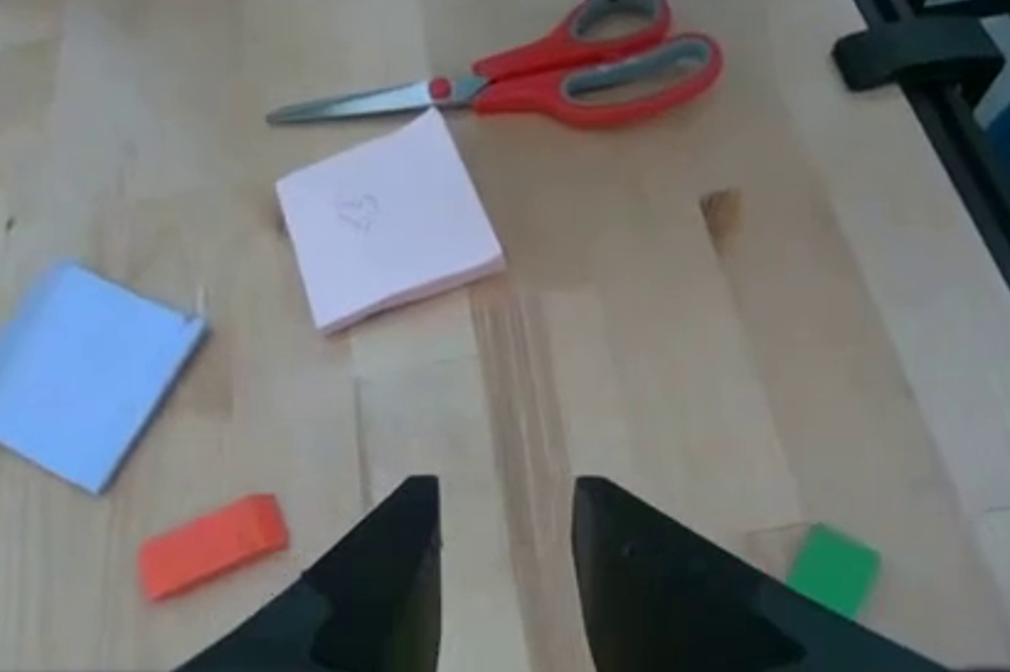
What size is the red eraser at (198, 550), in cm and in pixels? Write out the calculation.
True size ≈ 5.1 cm
Edge pixels: (141, 575), (281, 515)
Size in pixels = √((281 − 141)² + (575 − 515)²) = 152 px
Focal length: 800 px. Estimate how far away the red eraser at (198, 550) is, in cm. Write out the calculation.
Depth = focal length × true size / size in pixels = 800 × 5.1 / 152 = 26.8 cm
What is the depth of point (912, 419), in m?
0.257
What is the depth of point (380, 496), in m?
0.274
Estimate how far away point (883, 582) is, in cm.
23.7
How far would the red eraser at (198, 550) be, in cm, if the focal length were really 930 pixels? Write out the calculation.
Depth = focal length × true size / size in pixels = 930 × 5.1 / 152 = 31.2 cm
